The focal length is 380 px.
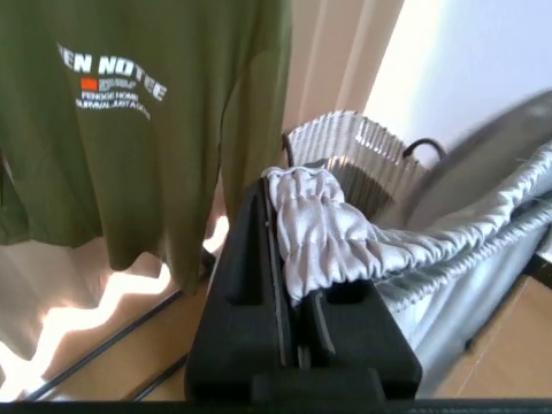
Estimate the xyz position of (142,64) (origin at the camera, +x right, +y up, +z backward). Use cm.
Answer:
(-14.4, 15.3, -39.6)

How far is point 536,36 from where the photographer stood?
3.316ft

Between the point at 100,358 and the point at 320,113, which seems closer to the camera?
the point at 100,358

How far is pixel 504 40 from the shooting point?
42.02 inches

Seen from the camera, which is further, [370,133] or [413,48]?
[413,48]

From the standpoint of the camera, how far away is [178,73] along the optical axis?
39.0 cm

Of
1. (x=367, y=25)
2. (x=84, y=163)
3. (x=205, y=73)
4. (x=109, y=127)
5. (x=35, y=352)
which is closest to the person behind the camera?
(x=205, y=73)

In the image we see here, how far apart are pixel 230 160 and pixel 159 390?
2.310 feet

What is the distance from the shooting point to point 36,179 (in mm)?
550

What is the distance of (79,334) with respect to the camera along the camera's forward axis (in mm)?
953

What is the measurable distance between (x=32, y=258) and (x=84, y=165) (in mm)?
368

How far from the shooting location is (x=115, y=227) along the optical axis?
58.0 cm

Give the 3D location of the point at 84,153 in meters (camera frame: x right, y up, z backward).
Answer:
(-0.264, 0.074, -0.502)

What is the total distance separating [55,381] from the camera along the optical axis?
2.850 ft

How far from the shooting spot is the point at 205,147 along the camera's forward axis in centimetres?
46.2

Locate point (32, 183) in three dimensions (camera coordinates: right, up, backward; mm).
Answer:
(-375, 37, -556)

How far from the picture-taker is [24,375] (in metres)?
0.87

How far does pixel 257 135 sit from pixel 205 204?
16.8 centimetres

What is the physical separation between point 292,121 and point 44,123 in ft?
2.54

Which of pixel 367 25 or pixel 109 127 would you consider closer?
pixel 109 127

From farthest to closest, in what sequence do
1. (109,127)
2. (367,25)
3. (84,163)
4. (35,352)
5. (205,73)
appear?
(367,25), (35,352), (84,163), (109,127), (205,73)

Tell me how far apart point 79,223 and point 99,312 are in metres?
0.47

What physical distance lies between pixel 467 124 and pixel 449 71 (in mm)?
176
